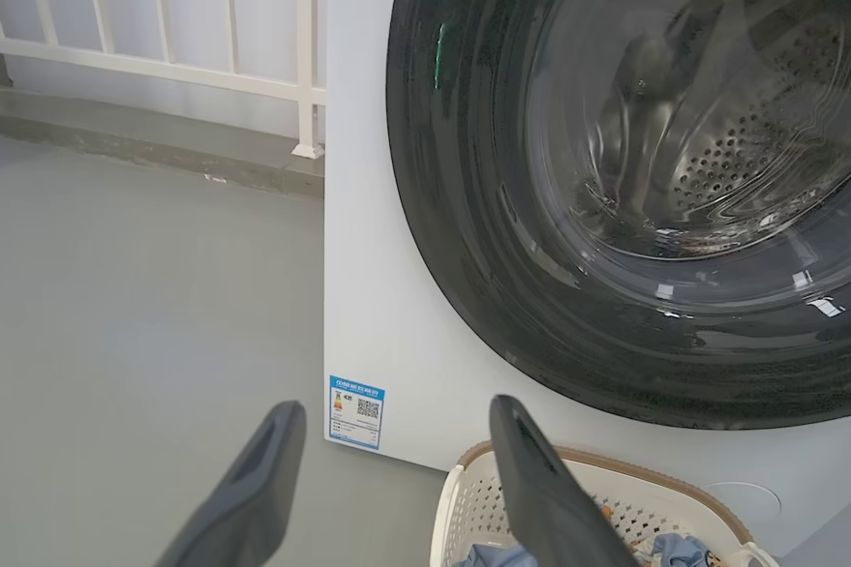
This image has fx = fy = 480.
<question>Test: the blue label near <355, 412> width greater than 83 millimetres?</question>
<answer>no</answer>
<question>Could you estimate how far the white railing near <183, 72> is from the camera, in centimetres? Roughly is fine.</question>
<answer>113 centimetres from the camera.</answer>
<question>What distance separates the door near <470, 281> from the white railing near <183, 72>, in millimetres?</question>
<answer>Roughly 1108 millimetres in a straight line.</answer>
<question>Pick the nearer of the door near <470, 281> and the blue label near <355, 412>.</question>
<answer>It looks like the door is nearer.</answer>
